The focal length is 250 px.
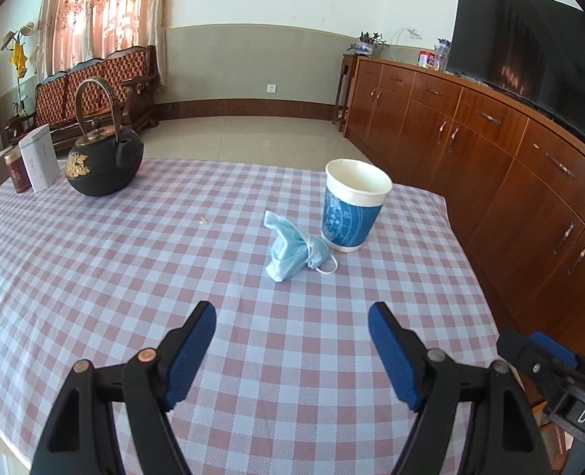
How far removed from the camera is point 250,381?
0.526 feet

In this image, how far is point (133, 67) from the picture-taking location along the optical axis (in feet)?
5.012

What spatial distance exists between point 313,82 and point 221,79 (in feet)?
3.024

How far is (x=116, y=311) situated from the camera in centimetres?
18.3

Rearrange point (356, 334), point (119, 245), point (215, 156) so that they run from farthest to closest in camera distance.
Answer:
point (215, 156), point (119, 245), point (356, 334)

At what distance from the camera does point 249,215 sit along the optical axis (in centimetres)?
31.0

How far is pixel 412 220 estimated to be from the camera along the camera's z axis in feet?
1.118

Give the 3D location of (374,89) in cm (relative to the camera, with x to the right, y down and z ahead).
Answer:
(59.2, -106.5, 148.1)

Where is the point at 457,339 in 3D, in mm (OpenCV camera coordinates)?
(166, 101, 194)

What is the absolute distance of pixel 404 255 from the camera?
28.1 cm

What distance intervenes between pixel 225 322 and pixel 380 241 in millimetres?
204

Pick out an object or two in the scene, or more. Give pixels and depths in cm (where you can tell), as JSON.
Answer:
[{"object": "dark red tin", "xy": [14, 171]}, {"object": "crumpled light-blue face mask", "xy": [293, 248], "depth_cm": 21.4}, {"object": "checked tablecloth", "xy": [134, 272], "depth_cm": 22.1}, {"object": "black iron kettle", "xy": [102, 163], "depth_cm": 27.0}, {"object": "wooden sofa", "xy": [93, 89]}, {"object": "white box", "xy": [40, 158]}]

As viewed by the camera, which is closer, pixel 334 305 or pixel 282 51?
pixel 334 305

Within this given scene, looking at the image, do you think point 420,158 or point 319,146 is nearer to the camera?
point 420,158

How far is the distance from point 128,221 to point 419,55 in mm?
1984

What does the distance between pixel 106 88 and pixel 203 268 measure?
11.39 inches

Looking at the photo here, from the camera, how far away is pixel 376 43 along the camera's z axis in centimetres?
170.1

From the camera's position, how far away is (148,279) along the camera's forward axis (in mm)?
217
